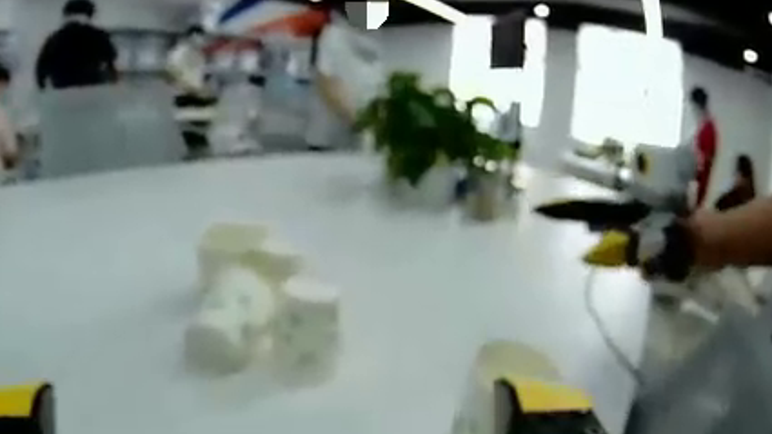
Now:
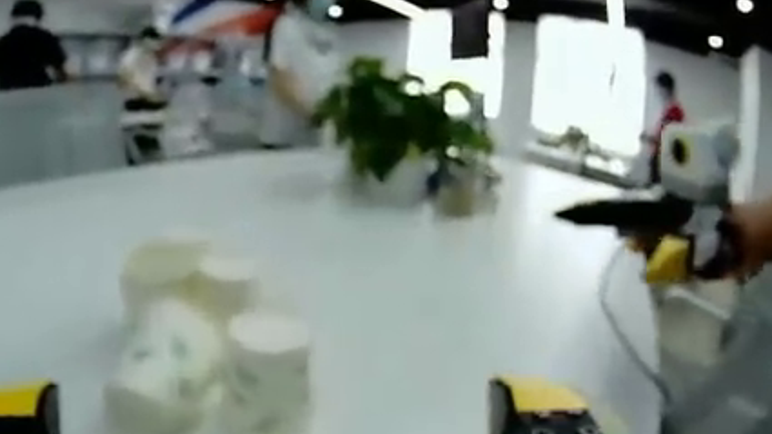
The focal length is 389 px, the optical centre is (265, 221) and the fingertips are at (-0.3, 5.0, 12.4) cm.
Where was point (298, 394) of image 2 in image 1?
[329, 336]
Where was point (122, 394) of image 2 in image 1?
[201, 332]
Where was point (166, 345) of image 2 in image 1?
[234, 300]
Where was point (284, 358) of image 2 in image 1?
[323, 307]
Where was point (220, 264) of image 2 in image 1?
[275, 243]
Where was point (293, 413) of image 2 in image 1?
[325, 350]
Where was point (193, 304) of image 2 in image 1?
[255, 271]
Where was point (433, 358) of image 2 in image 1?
[442, 331]
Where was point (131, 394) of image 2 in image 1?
[209, 331]
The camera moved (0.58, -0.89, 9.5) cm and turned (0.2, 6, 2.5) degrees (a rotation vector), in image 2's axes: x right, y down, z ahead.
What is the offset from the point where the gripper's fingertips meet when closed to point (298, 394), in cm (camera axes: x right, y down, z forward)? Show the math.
In image 1: (329, 336)
Lens distortion: too large to triangulate
Depth by eye ≈ 21.6 cm
Right of the camera ≈ 2.0 cm
Down from the camera ≈ 10.4 cm
From the fingertips = (right, down, depth) - fingertips = (2.0, 10.4, 21.6) - (-0.3, 5.0, 12.4) = (2.3, 5.4, 9.2) cm
Between the fingers? no
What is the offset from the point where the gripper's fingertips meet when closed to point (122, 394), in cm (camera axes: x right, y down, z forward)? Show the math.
In image 1: (201, 332)
Lens distortion: too large to triangulate
Depth by eye ≈ 21.2 cm
Right of the camera ≈ -8.9 cm
Down from the camera ≈ 10.8 cm
From the fingertips = (right, down, depth) - fingertips = (-8.9, 10.8, 21.2) - (-0.3, 5.0, 12.4) = (-8.6, 5.8, 8.8) cm
Between the fingers? no
